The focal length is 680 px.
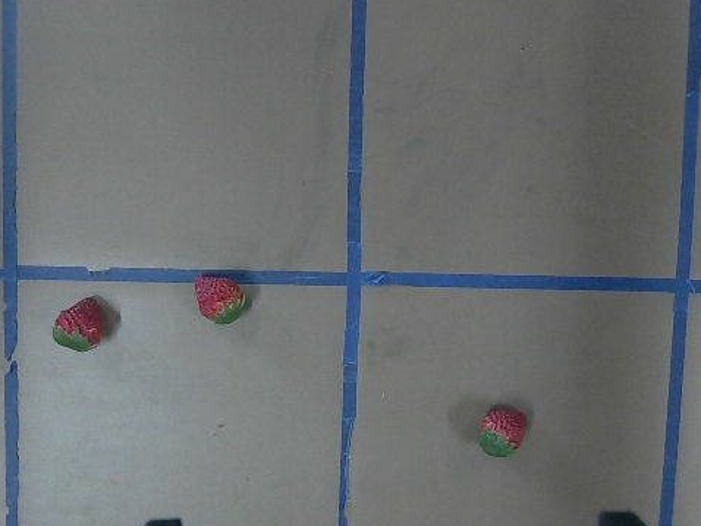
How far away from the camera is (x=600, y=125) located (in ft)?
1.595

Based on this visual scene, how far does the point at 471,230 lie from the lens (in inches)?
19.17

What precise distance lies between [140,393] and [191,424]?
0.141 ft

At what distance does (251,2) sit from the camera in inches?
18.68

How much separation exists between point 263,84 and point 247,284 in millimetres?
141

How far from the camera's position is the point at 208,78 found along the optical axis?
0.476 metres

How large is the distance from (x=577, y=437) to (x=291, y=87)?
1.065 feet

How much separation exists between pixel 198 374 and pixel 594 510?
12.08 inches

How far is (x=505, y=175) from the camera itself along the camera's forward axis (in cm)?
48.6

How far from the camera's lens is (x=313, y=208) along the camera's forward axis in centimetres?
48.2

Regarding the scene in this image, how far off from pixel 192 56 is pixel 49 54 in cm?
9.9

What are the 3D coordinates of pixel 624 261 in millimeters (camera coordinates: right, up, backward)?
(195, 1, -491)

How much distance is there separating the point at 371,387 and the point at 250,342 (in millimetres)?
94

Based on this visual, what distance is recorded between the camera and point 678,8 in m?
0.484

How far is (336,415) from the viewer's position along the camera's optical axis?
48.9 cm

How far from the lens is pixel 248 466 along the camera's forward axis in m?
0.489

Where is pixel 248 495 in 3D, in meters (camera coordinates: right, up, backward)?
(-0.074, -0.170, -0.489)

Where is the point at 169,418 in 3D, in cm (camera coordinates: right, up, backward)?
(-13.1, -11.2, -48.5)
